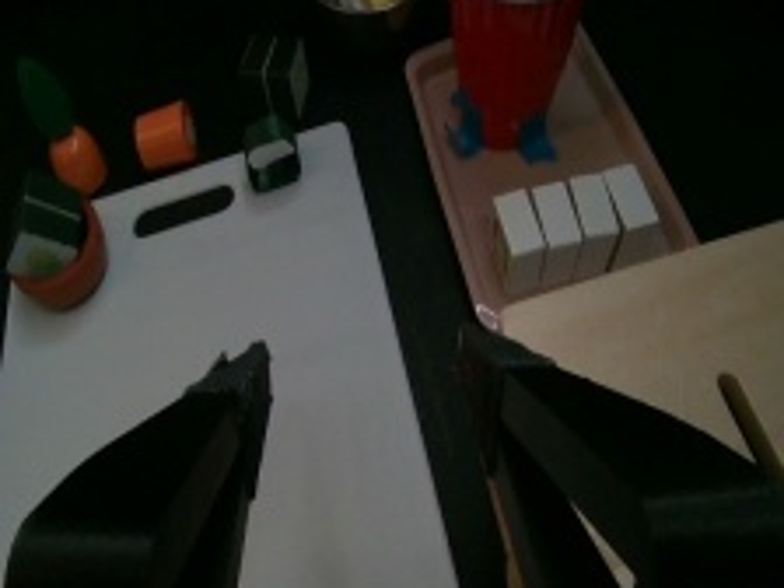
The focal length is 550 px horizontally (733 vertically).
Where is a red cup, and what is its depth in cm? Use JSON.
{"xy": [523, 5], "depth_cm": 32.7}
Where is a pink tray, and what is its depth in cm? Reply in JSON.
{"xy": [642, 145], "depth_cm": 39.2}
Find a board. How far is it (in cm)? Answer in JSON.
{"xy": [323, 407], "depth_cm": 34.4}
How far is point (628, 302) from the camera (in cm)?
23.3
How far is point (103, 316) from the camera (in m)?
0.40
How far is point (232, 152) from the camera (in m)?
0.46
